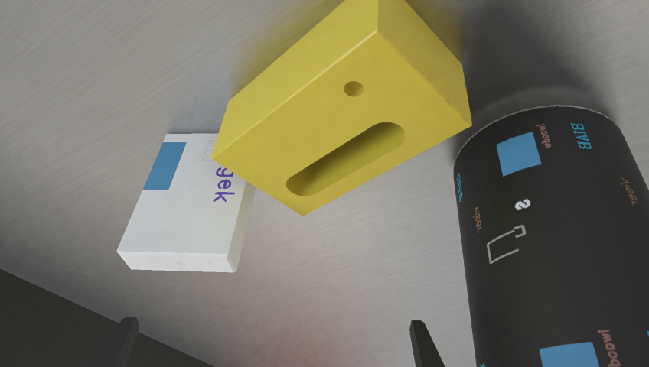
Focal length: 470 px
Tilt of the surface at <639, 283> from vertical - 0 degrees
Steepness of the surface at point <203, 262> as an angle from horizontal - 0 degrees
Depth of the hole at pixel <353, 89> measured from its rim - 0.003 m
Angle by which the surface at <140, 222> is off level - 90 degrees
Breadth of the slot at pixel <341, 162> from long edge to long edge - 0.013 m
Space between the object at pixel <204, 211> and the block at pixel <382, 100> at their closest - 0.004 m
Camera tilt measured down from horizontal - 39 degrees
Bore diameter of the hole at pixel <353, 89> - 0.006 m
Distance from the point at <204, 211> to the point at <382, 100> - 0.079 m
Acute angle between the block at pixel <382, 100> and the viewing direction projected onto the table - 41 degrees
